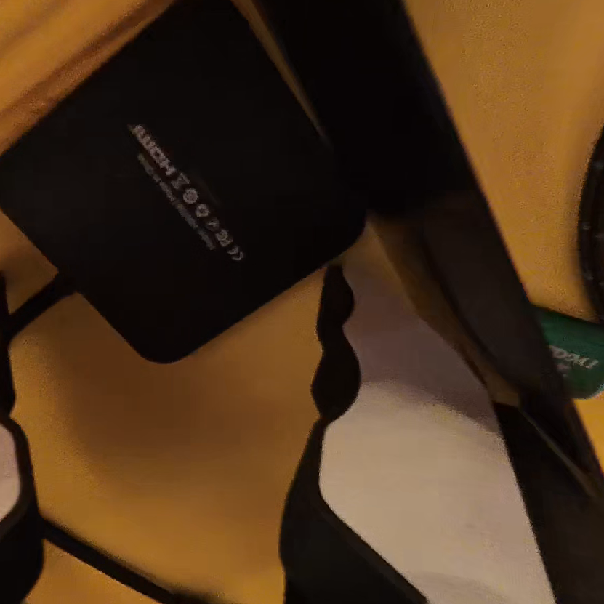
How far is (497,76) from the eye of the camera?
13.9 cm

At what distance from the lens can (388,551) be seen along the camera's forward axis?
2.79 inches

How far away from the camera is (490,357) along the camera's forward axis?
0.105m

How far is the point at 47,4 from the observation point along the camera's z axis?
5.4cm

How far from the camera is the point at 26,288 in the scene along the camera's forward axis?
0.442 ft

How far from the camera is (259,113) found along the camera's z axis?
117 millimetres

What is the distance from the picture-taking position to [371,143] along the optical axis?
0.099 metres

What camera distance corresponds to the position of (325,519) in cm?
7.3
